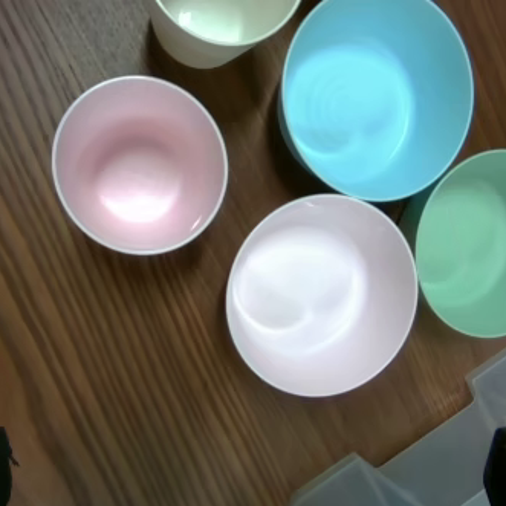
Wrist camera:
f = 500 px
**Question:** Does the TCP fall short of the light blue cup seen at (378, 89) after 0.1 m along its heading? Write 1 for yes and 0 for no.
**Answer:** 1

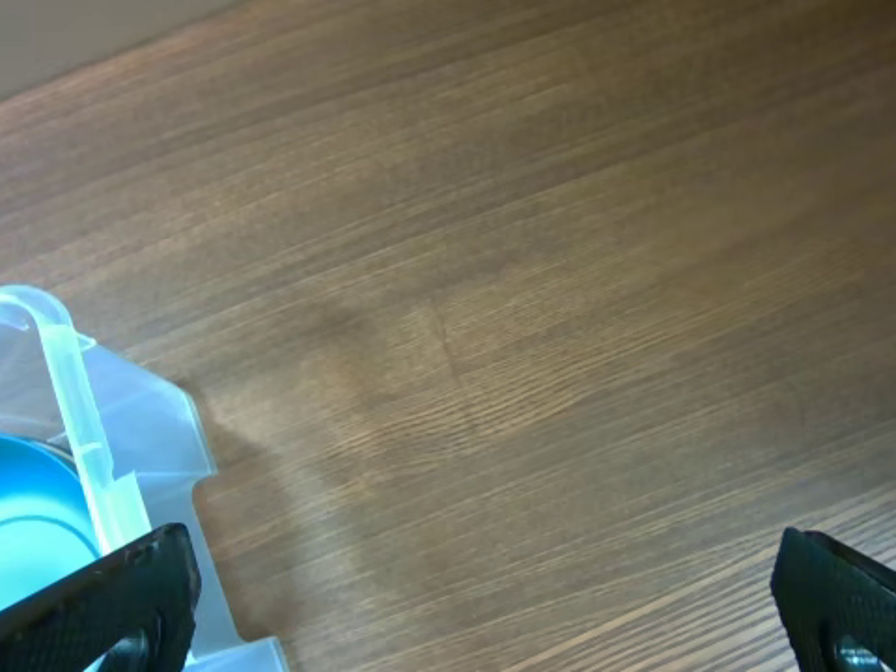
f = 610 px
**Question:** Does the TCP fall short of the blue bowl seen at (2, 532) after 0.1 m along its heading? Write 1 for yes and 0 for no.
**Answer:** 1

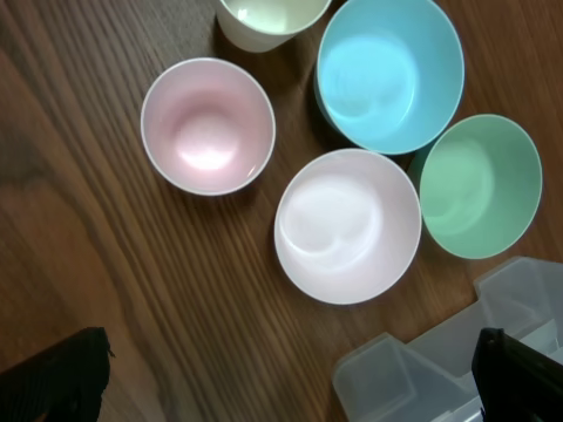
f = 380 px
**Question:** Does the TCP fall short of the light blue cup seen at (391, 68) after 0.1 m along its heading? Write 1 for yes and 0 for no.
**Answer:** 1

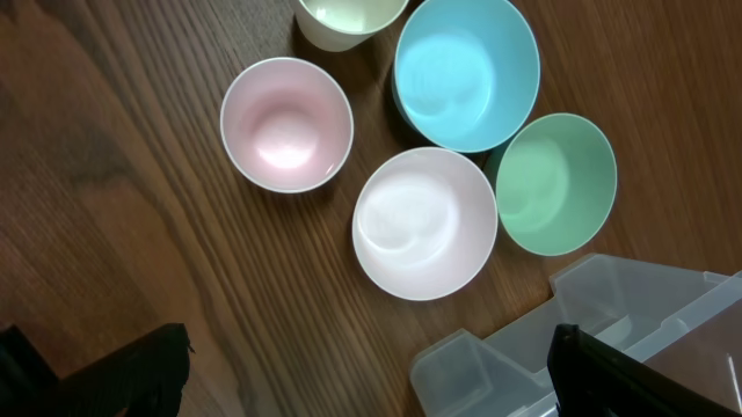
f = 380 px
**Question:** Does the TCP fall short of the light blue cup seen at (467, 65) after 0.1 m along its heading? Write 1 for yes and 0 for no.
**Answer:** 1

